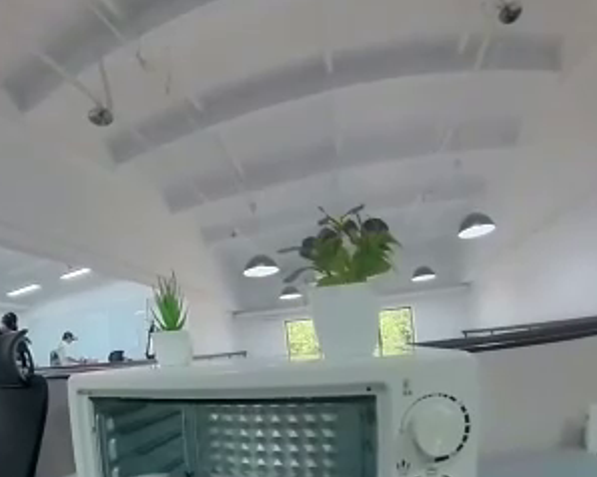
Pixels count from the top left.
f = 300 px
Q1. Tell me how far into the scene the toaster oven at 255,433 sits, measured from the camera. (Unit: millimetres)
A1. about 438 millimetres

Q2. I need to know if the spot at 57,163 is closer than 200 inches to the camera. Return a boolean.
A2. true

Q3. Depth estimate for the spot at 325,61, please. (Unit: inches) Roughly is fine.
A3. about 122 inches

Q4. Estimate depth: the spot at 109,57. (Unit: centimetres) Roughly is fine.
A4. about 220 centimetres

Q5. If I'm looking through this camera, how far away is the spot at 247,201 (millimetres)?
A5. about 4538 millimetres

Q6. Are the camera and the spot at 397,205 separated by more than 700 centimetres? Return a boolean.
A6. false

